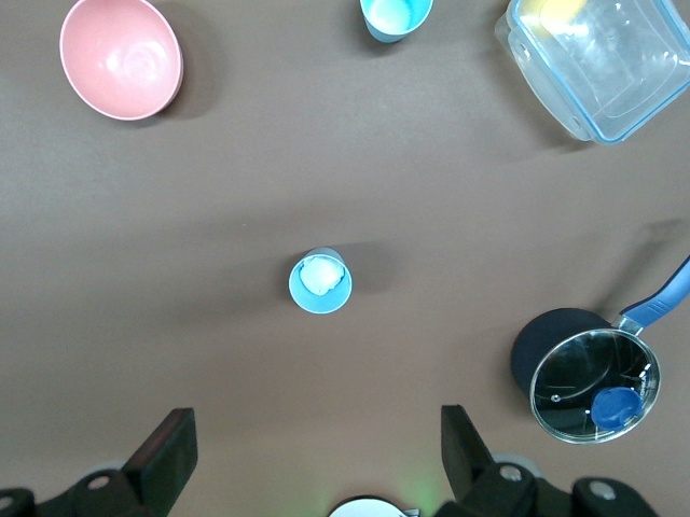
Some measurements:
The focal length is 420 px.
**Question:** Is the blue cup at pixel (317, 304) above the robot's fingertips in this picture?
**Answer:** Yes.

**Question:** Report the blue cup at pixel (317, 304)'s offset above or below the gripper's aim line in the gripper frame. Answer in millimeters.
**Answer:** Go 41 millimeters down.

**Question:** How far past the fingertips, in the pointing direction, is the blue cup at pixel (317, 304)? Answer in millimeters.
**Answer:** 376 millimeters along the approach axis.

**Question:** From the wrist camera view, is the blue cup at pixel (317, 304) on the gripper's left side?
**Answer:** Yes

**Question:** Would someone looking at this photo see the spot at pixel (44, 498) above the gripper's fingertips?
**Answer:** No.

